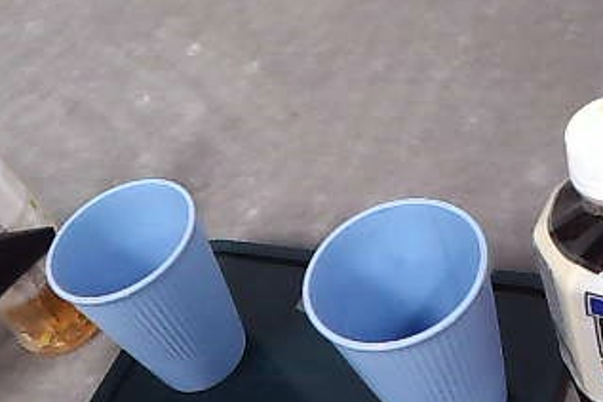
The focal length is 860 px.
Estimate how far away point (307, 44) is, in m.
0.70
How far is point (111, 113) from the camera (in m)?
0.72
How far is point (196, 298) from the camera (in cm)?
44.6
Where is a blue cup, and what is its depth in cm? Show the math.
Pixel: (130, 258)
Edges: (80, 208), (244, 344)
Apparent size = √((244 − 80)² + (344 − 208)²) = 213 px
Actual size ≈ 11.9 cm
Distance from the camera = focal length × actual size / apparent size = 860 × 11.9 / 213 = 48.0 cm
